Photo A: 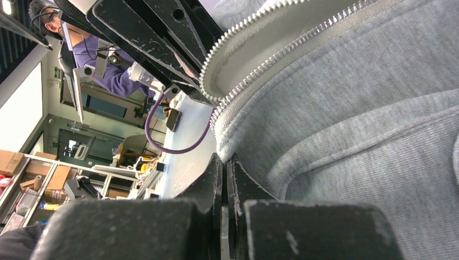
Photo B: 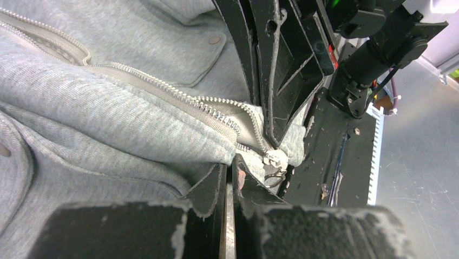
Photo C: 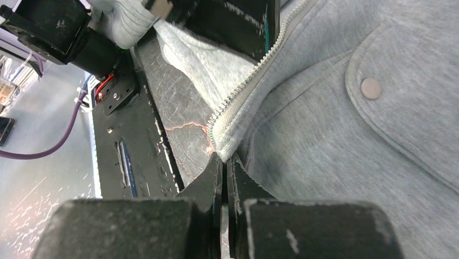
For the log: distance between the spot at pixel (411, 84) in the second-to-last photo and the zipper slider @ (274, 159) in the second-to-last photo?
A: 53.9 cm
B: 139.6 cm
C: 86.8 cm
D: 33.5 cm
A: 53.9 cm
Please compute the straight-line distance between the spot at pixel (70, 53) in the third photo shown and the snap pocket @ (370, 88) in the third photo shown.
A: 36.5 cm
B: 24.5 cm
A: 36.5 cm
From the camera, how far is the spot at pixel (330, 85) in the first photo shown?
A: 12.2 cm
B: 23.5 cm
A: 12.2 cm
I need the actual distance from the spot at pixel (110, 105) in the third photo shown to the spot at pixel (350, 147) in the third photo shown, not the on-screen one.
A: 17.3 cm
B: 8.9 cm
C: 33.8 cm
C: 33.8 cm
